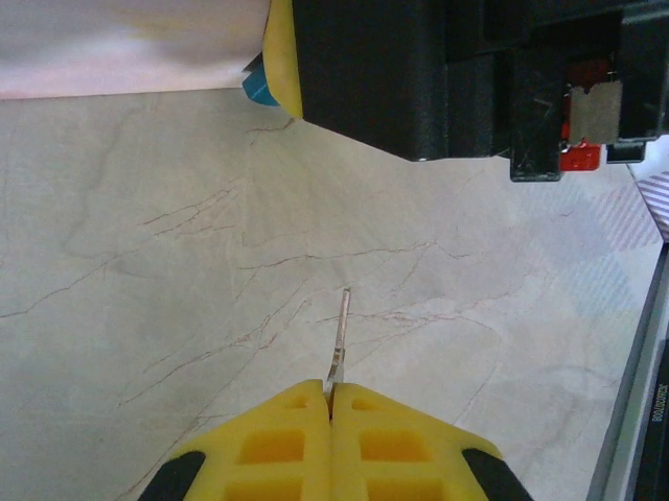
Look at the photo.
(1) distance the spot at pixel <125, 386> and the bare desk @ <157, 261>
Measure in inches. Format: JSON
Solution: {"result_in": 1.4}
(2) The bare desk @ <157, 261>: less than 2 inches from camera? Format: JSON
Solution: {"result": false}
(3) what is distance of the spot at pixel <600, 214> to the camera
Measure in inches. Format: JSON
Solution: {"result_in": 14.1}
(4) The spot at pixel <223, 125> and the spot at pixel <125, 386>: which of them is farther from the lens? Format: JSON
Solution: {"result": "spot at pixel <223, 125>"}
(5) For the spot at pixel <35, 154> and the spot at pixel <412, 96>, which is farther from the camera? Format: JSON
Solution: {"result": "spot at pixel <35, 154>"}
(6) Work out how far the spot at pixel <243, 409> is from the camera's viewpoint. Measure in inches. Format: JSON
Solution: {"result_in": 4.7}
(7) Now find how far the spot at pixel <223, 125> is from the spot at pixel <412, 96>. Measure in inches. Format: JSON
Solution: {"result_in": 3.2}
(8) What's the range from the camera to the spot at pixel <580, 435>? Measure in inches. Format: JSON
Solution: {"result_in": 9.1}
